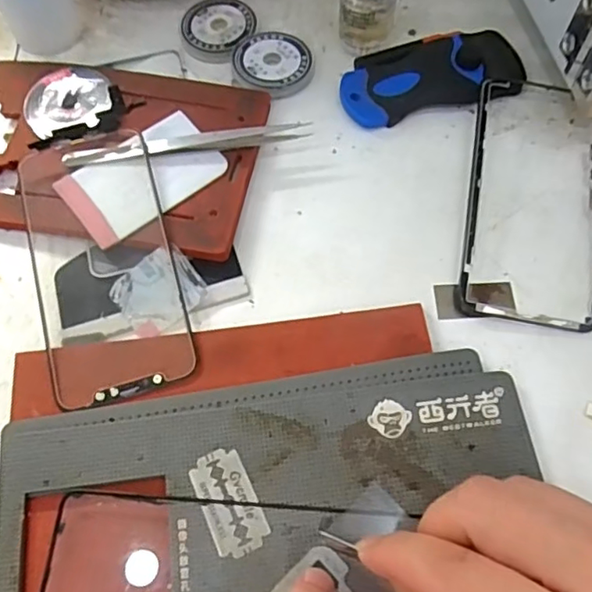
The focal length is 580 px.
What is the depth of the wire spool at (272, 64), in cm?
34.4
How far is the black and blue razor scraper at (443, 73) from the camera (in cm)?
33.3
